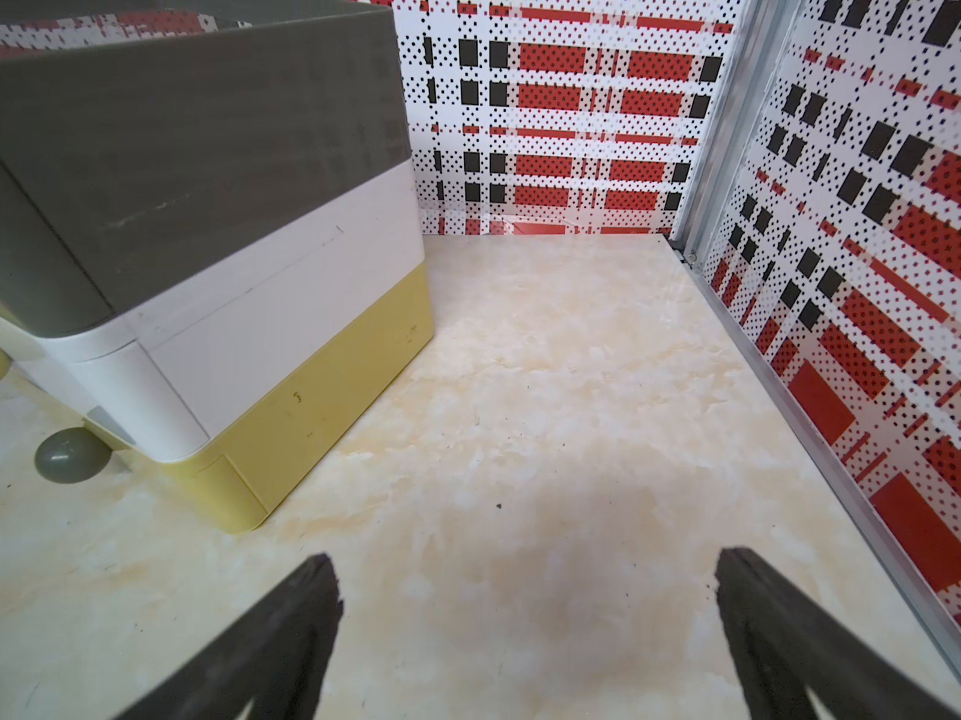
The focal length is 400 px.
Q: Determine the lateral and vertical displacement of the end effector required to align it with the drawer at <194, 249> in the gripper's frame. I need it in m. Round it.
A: Move the gripper 0.13 m left and 0.05 m up.
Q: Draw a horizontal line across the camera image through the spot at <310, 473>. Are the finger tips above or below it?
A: In the camera image, the finger tips are below the spot at <310, 473>.
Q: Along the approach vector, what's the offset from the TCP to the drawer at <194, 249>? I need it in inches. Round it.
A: About 4 in.
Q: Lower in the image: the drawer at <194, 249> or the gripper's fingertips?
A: In the image, the gripper's fingertips appear lower than the drawer at <194, 249>.
